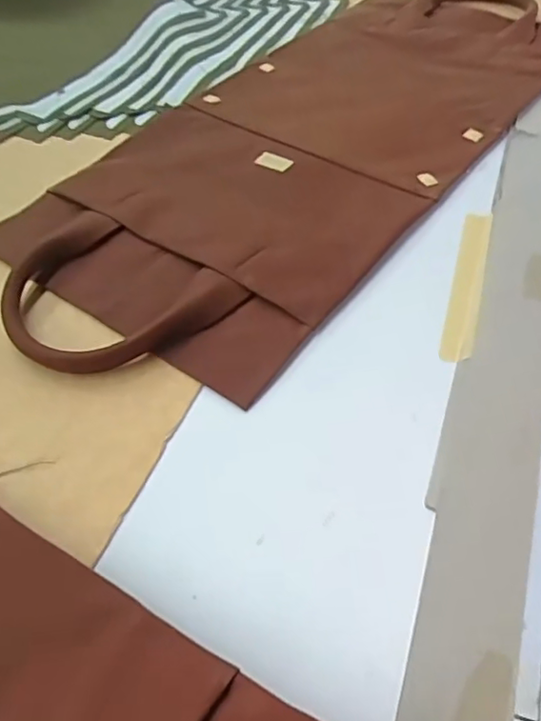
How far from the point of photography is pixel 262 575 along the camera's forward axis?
255 mm

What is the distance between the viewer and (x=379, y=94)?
51.7 centimetres

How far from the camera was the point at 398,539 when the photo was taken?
260 mm

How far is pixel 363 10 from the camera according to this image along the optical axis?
23.91 inches

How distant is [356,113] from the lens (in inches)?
19.78

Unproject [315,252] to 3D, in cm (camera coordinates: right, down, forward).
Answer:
(2.8, -6.7, 37.5)

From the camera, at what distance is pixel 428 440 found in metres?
0.291

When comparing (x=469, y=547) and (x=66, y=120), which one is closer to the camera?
(x=469, y=547)

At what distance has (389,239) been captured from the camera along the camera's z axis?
0.385m

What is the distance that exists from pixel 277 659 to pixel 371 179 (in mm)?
319

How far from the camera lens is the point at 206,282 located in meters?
0.354

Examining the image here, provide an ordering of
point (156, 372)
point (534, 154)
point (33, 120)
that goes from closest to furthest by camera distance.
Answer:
point (156, 372), point (534, 154), point (33, 120)

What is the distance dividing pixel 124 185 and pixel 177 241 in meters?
0.080

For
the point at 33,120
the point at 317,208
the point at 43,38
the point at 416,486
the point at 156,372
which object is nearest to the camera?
the point at 416,486

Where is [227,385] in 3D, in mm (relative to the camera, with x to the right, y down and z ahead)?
(-23, 13, 318)

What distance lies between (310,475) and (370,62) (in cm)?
42.4

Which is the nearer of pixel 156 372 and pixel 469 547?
pixel 469 547

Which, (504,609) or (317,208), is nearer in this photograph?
(504,609)

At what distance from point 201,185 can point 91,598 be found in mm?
297

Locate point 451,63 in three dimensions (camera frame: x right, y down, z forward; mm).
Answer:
(164, -268, 539)

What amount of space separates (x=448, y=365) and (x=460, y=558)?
107mm

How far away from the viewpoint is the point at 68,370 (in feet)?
1.068

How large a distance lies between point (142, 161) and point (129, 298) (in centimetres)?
14.3
